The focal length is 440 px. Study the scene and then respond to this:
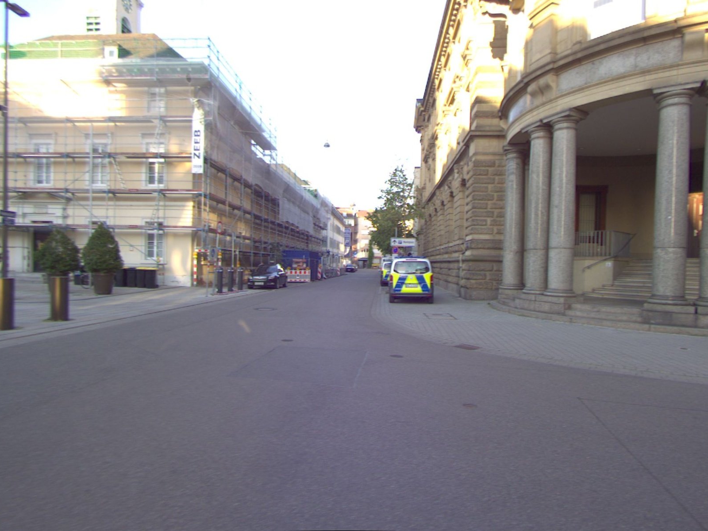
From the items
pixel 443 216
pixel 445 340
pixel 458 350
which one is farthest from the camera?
pixel 443 216

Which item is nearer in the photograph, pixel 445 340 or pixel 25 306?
pixel 445 340

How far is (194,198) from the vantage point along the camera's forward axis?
26.0 m

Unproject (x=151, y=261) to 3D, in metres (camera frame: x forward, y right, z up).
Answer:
(25.11, -11.78, 0.24)

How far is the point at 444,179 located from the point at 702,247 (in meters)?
17.2

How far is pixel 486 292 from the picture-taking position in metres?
20.0

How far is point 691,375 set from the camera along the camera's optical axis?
688cm

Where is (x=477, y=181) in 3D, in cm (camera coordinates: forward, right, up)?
(2015, 566, 369)

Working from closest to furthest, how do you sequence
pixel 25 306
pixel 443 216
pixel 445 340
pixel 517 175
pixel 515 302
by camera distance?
pixel 445 340
pixel 25 306
pixel 515 302
pixel 517 175
pixel 443 216

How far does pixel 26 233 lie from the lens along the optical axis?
2617cm

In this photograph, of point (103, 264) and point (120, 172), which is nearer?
point (103, 264)

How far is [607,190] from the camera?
20.0 m

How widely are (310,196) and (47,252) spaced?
1665 inches

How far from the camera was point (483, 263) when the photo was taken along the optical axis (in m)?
20.0

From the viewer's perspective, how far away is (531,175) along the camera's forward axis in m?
14.2

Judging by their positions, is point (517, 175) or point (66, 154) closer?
point (517, 175)

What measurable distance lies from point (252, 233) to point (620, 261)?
29564mm

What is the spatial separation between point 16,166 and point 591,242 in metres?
32.3

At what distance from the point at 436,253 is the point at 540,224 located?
19.0m

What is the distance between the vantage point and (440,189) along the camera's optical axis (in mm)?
30558

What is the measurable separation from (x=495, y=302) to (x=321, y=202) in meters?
58.9

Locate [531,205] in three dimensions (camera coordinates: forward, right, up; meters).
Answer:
(14.20, 5.71, 1.87)

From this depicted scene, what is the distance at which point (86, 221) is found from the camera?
21.6 m
